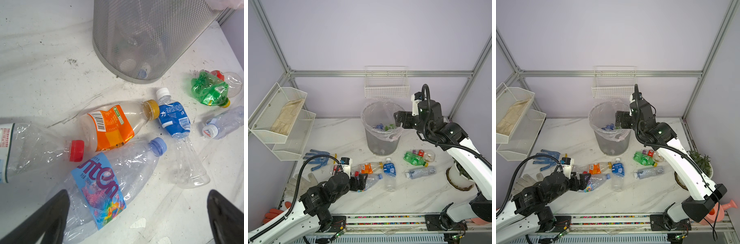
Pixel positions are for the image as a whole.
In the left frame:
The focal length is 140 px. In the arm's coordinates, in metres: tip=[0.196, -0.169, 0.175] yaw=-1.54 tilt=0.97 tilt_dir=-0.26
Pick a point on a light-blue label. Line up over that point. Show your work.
Light-blue label: pixel (100, 185)
Spot straight below the gripper: (107, 195)
Error right in the image ≈ -0.011 m
Error up in the image ≈ 0.011 m
Image right, in the arm's axes = (cos(yaw), sin(yaw)) = (cos(-1.54), sin(-1.54)) = (0.031, -1.000)
Image up, in the arm's axes = (-sin(yaw), cos(yaw)) = (1.000, 0.031)
Move = error right × image right + error up × image up = -0.011 × (0.031, -1.000) + 0.011 × (1.000, 0.031) = (0.011, 0.011) m
New position = tip + move = (0.196, -0.169) + (0.011, 0.011) = (0.207, -0.158) m
Distance to move = √(0.011² + 0.011²) = 0.016 m
Lined up before moving (within 0.02 m)? 0.016 < 0.02, so yes
